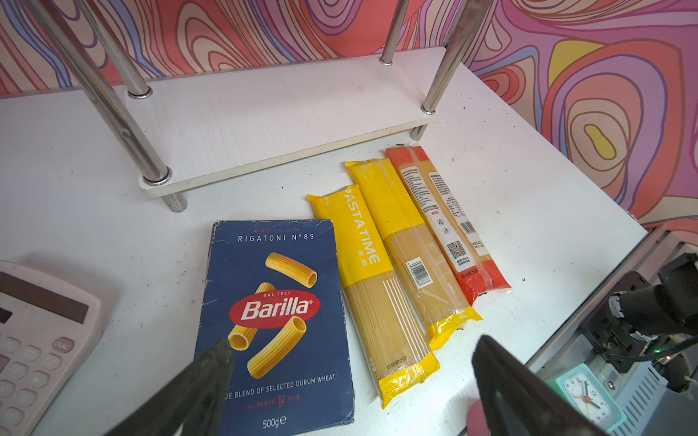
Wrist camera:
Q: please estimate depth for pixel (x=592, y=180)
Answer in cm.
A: 62.6 cm
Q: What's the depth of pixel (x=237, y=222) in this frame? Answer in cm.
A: 28.7 cm
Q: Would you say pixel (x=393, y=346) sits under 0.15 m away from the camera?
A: No
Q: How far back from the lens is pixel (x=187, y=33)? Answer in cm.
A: 48.1 cm
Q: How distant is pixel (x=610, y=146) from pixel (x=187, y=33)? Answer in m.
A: 0.961 m
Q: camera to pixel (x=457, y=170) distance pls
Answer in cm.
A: 51.0 cm
